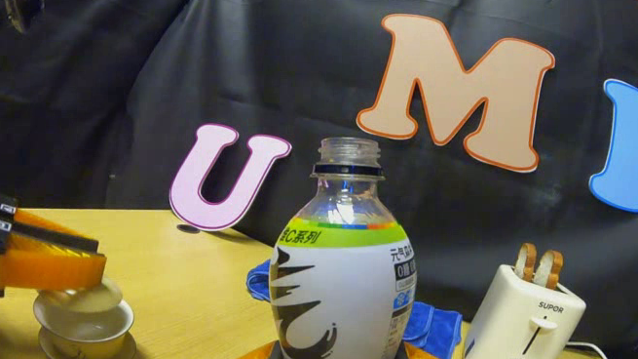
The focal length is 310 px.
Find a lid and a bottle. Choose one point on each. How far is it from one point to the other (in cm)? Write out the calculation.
Lid: pixel (81, 299), depth ≈ 15.8 cm
Bottle: pixel (342, 311), depth ≈ 10.4 cm
Gap across the image ≈ 19.0 cm
Depth gap = 15.8 - 10.4 = 5.4 cm
Total distance = sqrt(gap across the image^2 + depth gap^2) = sqrt(19.0^2 + 5.4^2) = 19.8 cm
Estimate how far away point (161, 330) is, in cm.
29.6
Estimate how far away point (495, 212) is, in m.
0.576
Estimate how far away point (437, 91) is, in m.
0.558
